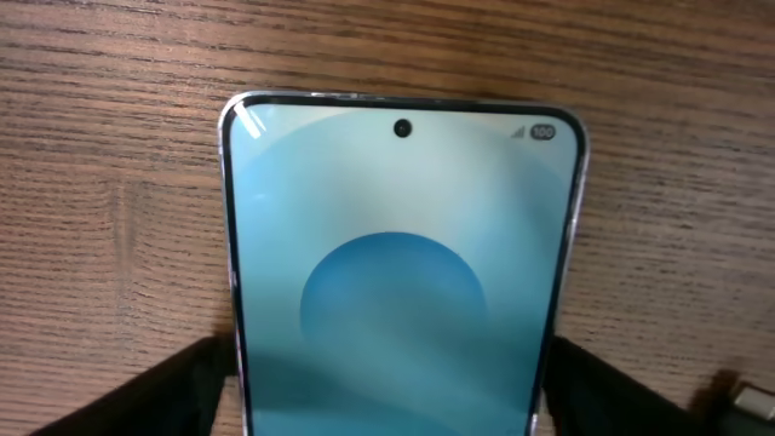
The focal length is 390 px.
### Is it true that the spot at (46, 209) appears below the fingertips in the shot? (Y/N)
N.

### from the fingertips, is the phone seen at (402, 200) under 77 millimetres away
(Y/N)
Y.

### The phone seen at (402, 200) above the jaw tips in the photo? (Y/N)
Y.

